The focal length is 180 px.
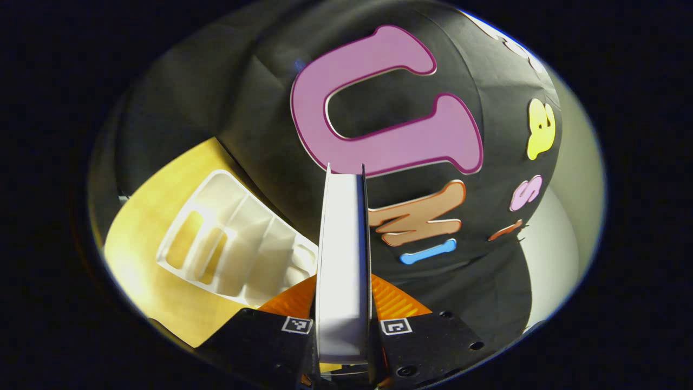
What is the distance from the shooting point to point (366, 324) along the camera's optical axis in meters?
0.080

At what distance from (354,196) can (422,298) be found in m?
1.207

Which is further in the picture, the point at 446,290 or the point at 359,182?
the point at 446,290

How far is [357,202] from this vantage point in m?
0.139

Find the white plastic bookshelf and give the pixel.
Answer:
(233,244)

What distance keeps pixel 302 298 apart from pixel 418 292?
1188mm

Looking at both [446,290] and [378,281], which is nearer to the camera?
[378,281]

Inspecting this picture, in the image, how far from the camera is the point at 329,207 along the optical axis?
13.6 cm

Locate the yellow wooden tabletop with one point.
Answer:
(141,216)

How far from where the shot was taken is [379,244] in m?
0.518

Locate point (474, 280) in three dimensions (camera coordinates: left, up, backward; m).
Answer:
(-0.882, -0.642, -0.817)

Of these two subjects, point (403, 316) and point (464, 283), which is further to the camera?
point (464, 283)

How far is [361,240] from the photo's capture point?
12.1 centimetres

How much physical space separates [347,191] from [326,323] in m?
0.116

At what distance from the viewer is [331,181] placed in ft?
0.496

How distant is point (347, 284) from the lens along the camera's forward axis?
10.0 centimetres

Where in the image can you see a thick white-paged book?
[343,260]

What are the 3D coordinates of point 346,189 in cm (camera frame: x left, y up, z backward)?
(0.0, 0.8, -14.6)

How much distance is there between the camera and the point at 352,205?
138 millimetres

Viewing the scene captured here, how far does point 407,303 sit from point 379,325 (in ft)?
0.107
